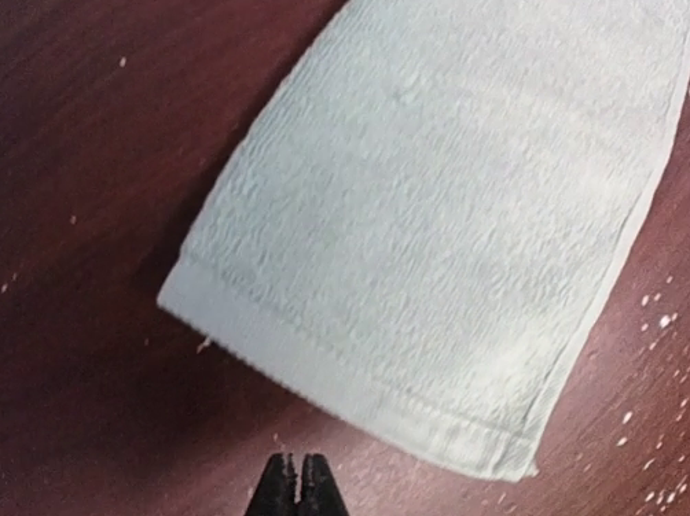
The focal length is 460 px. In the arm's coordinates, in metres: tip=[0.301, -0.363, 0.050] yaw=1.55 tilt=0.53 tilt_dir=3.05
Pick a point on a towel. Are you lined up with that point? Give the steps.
Towel: at (407, 246)
Spot straight below the gripper: (291, 424)
Error right in the picture ≈ 0.035 m
Error up in the picture ≈ 0.055 m
Picture right, in the arm's axes = (cos(yaw), sin(yaw)) = (cos(1.55), sin(1.55)) = (0.021, 1.000)
Picture up, in the arm's axes = (-sin(yaw), cos(yaw)) = (-1.000, 0.021)
Move = error right × picture right + error up × picture up = 0.035 × (0.021, 1.000) + 0.055 × (-1.000, 0.021) = (-0.054, 0.036) m
Target = tip + move = (0.301, -0.363) + (-0.054, 0.036) = (0.247, -0.327) m
Distance to move = √((-0.054)² + 0.036²) = 0.065 m
Lined up (within 0.02 m)? 0.065 ≥ 0.02, so no
